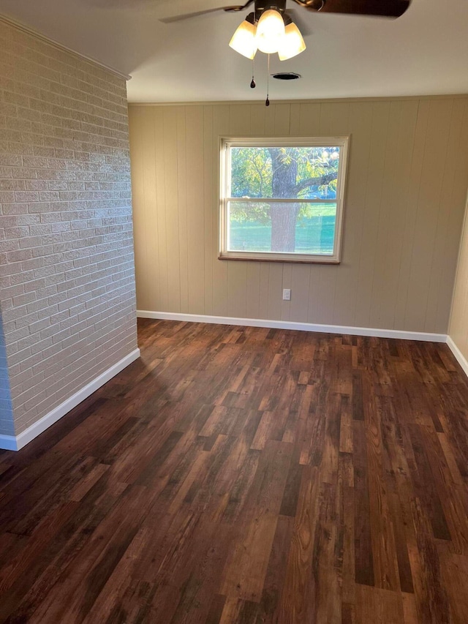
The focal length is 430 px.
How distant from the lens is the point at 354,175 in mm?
4176

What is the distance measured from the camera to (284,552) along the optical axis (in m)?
1.80

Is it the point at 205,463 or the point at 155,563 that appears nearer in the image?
the point at 155,563

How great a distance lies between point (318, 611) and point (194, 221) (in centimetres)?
380

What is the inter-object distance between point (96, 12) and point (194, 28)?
1.60 feet

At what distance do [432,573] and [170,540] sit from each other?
1.07 meters

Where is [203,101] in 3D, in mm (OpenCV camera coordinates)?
(-302, -2099, 4277)

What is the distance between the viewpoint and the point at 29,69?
2.35m

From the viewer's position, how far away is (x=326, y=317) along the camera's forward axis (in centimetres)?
459

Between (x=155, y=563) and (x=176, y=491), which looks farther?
(x=176, y=491)

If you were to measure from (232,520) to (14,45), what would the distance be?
262 cm

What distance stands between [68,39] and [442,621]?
10.7 feet

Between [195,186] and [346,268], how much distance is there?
5.91 feet

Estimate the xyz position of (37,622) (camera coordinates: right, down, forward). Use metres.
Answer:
(-0.68, 1.08, 1.49)

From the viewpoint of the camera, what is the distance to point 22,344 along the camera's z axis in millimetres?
2439

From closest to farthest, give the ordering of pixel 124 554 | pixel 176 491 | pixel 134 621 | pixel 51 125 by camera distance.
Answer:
pixel 134 621, pixel 124 554, pixel 176 491, pixel 51 125

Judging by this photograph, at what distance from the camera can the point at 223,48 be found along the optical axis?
2.56 m

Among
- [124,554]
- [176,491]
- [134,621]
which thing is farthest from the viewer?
[176,491]

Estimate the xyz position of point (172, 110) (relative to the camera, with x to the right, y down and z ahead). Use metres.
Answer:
(-0.63, -2.07, 4.39)

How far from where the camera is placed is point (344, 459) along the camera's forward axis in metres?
2.43

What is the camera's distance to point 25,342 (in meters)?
2.46

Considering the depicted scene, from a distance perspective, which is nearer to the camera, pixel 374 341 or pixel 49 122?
pixel 49 122

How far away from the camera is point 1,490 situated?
2.14 meters
